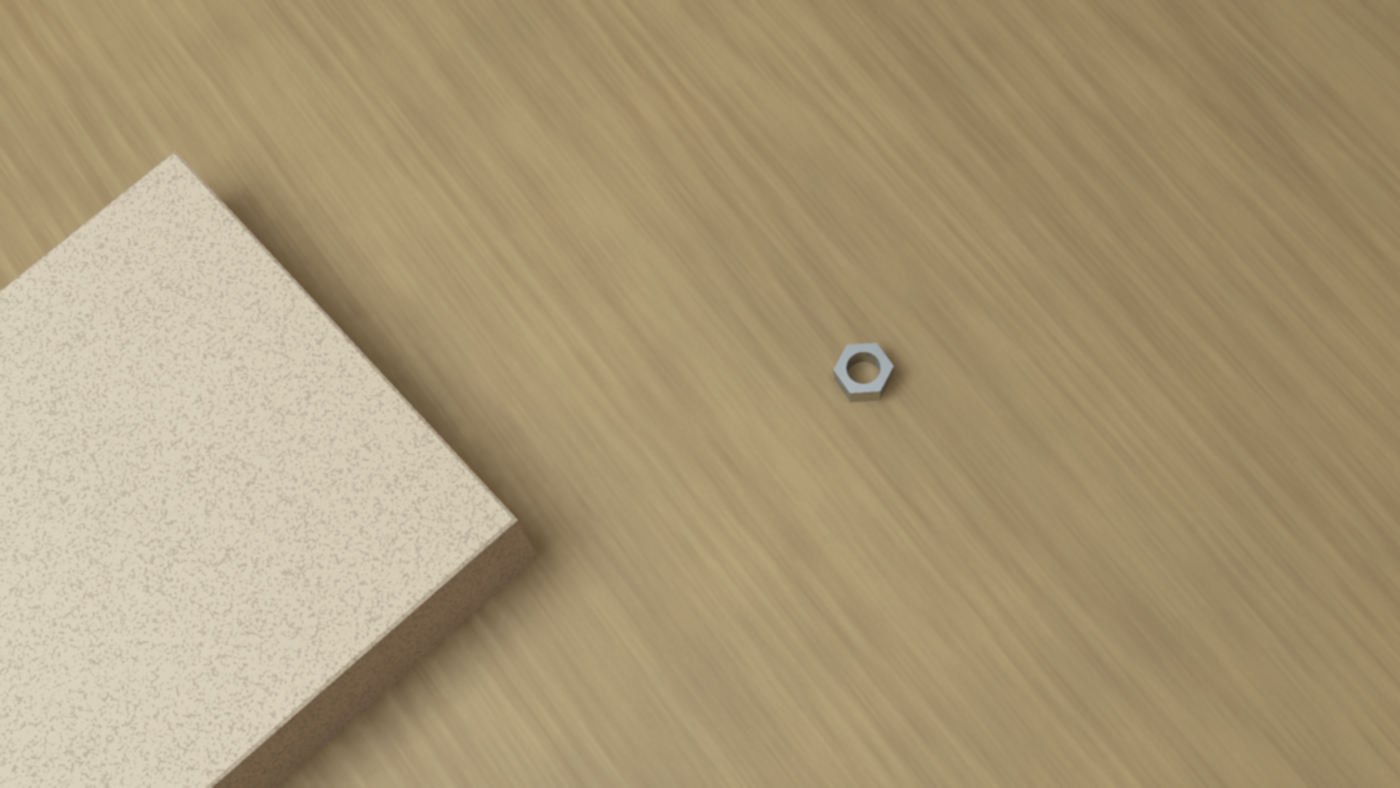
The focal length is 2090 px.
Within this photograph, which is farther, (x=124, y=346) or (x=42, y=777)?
(x=124, y=346)

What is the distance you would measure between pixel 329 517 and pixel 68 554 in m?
0.062

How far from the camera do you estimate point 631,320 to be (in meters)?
0.533

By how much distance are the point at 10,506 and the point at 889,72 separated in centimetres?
24.7

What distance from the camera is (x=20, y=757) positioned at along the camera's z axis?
47.3cm

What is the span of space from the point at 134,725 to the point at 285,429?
76 millimetres

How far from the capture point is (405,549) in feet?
1.584

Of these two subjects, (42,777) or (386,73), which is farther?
(386,73)

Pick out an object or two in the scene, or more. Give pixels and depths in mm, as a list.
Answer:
- nut (868,356): 520 mm

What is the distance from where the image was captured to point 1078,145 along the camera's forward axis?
541 mm

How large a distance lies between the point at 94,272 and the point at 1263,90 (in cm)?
30.0

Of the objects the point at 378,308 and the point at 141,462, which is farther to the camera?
the point at 378,308

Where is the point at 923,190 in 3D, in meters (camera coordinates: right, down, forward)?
(0.058, -0.052, 0.540)

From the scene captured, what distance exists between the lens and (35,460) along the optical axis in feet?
1.635

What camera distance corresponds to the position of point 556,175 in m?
0.550

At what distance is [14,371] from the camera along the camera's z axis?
19.96 inches

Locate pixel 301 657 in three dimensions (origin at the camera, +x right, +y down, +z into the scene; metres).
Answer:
(-0.091, 0.060, 0.476)

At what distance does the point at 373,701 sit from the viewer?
1.648ft
